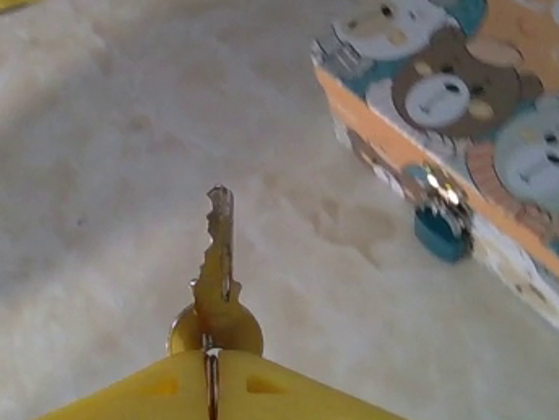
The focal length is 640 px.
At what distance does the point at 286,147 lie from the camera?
0.357 m

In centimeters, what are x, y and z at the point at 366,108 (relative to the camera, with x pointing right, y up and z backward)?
(3.6, 4.4, -27.6)

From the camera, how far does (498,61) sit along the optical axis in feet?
0.884

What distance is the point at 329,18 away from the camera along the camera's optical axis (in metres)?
0.389

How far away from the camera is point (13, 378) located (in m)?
0.331

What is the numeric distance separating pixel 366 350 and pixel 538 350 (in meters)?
0.072

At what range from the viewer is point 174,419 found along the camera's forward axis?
7.3 cm

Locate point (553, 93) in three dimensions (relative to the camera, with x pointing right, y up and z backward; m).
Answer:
(0.106, 0.046, -0.258)

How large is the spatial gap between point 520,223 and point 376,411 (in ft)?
0.590

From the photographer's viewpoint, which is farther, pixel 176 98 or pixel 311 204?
pixel 176 98

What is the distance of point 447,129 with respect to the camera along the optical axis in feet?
0.855

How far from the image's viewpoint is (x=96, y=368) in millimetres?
325

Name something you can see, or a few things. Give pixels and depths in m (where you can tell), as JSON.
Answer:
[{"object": "padlock", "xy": [436, 223], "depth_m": 0.294}, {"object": "table", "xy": [90, 155], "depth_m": 0.382}, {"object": "key", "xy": [215, 264]}]

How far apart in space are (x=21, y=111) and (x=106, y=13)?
0.092m

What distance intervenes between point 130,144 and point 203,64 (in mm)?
68

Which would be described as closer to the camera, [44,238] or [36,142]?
[44,238]

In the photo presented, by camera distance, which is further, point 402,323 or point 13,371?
point 13,371

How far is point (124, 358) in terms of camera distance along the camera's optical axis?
12.79 inches
